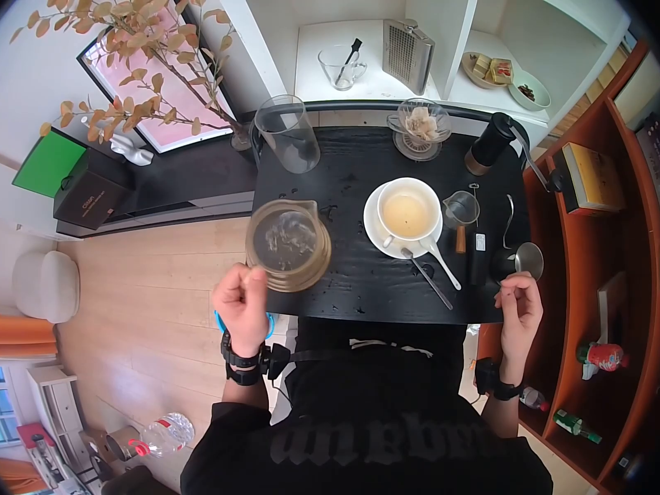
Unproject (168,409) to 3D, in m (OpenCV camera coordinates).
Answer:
(-1.008, 1.039, 1.118)

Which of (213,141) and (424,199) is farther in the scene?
(213,141)

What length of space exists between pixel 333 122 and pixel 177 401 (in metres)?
1.721

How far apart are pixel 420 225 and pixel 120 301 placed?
5.829 ft

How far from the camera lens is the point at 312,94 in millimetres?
515

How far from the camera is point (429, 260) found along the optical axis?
17.11 inches

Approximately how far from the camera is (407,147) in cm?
45.2

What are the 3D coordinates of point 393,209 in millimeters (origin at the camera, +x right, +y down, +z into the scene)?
(111, -66, 430)

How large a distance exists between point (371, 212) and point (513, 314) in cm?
29.1

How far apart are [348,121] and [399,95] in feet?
1.424

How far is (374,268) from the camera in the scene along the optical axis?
45.1 centimetres

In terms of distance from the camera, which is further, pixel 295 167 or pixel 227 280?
pixel 295 167

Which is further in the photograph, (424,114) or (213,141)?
(213,141)

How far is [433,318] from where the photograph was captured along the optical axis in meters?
0.423

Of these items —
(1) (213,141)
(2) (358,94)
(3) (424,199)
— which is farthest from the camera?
(1) (213,141)

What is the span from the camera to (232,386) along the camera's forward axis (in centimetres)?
33.4

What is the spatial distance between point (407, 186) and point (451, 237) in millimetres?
156

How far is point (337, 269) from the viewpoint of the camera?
46.1 cm

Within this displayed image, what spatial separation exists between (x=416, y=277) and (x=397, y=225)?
101mm

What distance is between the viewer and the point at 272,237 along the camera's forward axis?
35.7cm

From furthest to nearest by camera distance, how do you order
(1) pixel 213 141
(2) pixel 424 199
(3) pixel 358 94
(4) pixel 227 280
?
1. (1) pixel 213 141
2. (3) pixel 358 94
3. (2) pixel 424 199
4. (4) pixel 227 280

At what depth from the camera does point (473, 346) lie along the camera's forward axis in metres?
1.004

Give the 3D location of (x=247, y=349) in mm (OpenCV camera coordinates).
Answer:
(-99, 124, 279)
